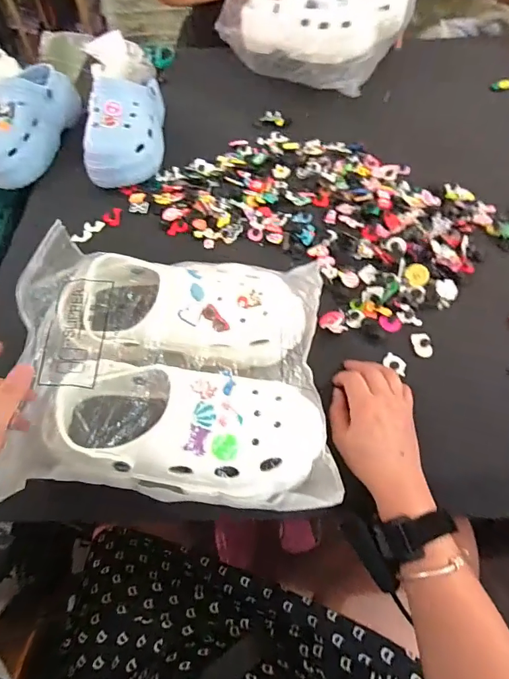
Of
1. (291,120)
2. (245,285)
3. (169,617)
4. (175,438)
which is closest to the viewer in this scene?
(175,438)

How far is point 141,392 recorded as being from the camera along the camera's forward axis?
383 millimetres

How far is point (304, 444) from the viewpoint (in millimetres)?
409

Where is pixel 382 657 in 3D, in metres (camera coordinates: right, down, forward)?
(0.142, 0.352, 0.466)

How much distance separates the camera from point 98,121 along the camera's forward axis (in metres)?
0.633

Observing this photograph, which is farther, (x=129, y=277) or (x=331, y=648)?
(x=331, y=648)

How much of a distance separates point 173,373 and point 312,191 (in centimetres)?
42.0

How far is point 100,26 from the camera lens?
227.9cm

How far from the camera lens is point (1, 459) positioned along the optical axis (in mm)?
390

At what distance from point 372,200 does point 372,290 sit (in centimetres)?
18.1

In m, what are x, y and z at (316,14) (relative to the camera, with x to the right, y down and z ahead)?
(0.104, -0.546, 0.708)

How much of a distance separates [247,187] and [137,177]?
17.9 centimetres

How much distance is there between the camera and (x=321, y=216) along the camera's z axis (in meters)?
0.636

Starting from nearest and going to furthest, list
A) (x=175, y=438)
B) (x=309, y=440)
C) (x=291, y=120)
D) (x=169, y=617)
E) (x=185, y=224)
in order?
(x=175, y=438)
(x=309, y=440)
(x=169, y=617)
(x=185, y=224)
(x=291, y=120)

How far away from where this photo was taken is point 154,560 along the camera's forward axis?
0.588 metres

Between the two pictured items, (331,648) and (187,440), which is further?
(331,648)

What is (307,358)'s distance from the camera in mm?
502

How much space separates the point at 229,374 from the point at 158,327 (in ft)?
0.281

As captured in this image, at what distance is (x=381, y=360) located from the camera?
0.504m

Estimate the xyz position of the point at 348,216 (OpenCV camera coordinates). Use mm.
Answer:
(140, -184, 632)

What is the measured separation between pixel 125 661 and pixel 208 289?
0.435m

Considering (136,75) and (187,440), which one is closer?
(187,440)

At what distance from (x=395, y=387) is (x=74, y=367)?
0.324 meters
